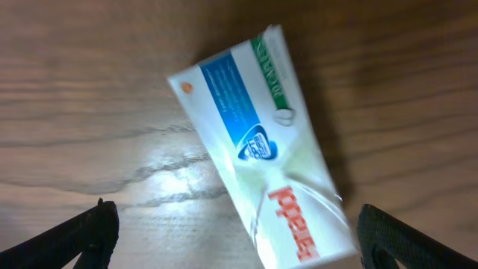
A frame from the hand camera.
Tell me how to nudge the arm so it's aiming right at the packet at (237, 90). Use centimetres. Positive means right and up.
(0.0, 4.6)

Question for the scene: gripper goes 1 centimetre ahead in its facing direction — is the packet still beyond it?
yes

